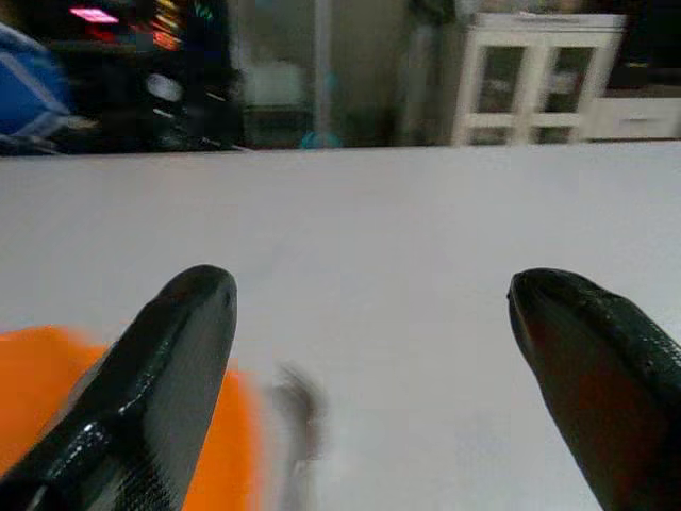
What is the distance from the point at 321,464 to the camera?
0.636ft

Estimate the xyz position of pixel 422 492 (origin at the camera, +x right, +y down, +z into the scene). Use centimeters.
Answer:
(3.6, 10.4, 18.3)

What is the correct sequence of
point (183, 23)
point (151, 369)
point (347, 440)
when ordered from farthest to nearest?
point (183, 23) > point (347, 440) > point (151, 369)

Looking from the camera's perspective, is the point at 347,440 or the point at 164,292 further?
the point at 347,440

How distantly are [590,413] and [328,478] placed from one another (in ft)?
0.469

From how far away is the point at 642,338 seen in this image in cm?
6.7

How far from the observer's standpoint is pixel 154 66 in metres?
0.867

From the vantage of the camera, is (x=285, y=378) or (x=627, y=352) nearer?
(x=627, y=352)

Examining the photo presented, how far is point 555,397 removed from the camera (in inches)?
3.39

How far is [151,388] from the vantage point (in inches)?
2.37

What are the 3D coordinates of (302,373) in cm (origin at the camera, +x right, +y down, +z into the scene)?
(-2.0, 6.9, 24.1)

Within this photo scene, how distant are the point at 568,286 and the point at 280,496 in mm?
153

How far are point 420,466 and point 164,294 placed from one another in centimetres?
15.9

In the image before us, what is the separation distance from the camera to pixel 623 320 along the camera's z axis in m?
0.071

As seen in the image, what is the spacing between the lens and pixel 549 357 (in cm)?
8.7

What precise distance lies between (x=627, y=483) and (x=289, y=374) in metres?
0.190

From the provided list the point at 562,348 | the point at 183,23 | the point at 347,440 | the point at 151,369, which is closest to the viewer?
the point at 151,369

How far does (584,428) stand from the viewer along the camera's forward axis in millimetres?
77

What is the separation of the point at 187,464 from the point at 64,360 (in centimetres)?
14.2

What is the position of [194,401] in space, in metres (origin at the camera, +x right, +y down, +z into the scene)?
(-0.025, 0.027, 0.075)

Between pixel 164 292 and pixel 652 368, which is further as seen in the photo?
pixel 164 292

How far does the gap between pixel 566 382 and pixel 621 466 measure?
0.016 m

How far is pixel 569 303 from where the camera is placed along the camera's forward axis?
0.261 ft
